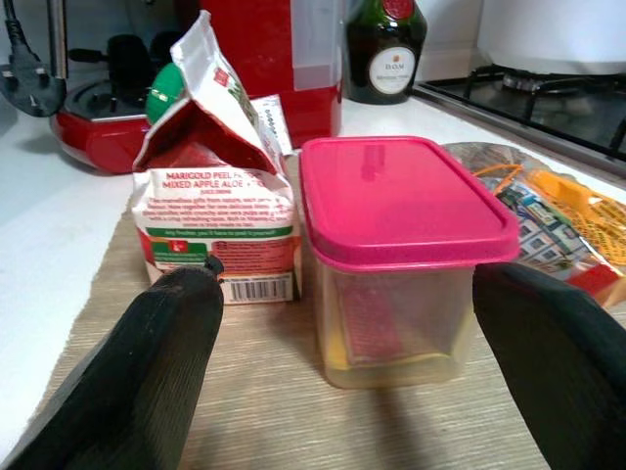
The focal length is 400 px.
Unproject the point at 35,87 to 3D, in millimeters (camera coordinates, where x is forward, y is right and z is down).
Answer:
(304, -218, -118)

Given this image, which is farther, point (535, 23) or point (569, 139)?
point (535, 23)

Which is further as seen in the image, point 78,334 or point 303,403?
point 78,334

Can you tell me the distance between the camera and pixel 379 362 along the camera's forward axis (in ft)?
0.460

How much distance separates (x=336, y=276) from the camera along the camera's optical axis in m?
0.121

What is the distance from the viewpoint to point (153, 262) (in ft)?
0.509

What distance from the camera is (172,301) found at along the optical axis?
0.236 feet

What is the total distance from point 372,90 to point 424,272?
411 millimetres

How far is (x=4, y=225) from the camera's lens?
0.799 feet

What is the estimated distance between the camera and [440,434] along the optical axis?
0.428 ft

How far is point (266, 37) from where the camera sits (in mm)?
314

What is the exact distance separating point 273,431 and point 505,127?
1.221 ft

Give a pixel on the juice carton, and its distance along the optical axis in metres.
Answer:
[217,210], 0.149 metres

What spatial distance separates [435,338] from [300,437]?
0.056 meters

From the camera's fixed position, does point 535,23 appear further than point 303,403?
Yes

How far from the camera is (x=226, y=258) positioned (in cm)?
16.0

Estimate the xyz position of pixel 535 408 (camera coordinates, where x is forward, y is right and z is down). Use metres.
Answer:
(0.076, 0.042, 0.032)

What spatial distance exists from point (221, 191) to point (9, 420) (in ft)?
0.348
